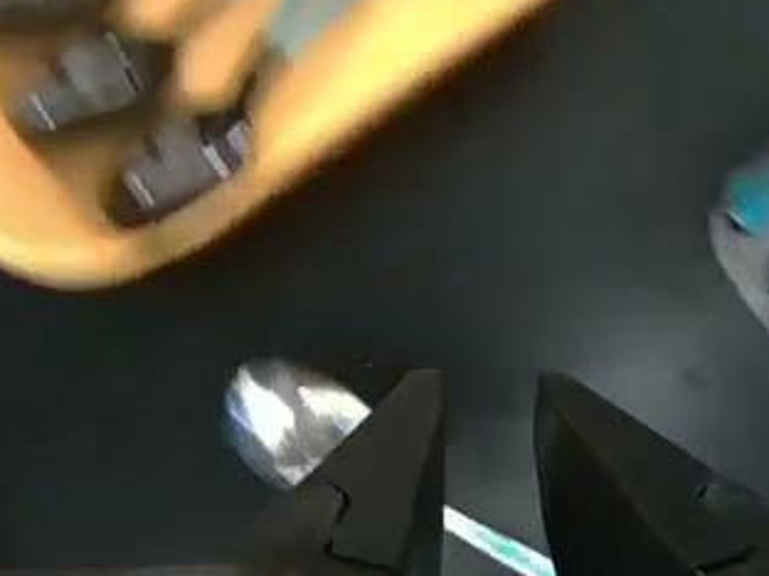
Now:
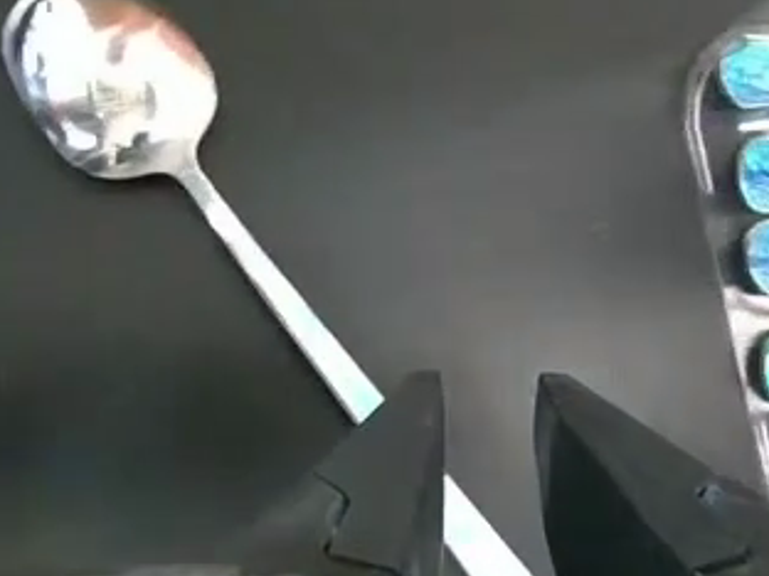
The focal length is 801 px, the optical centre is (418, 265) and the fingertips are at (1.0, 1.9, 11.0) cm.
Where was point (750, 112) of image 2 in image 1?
[762, 235]
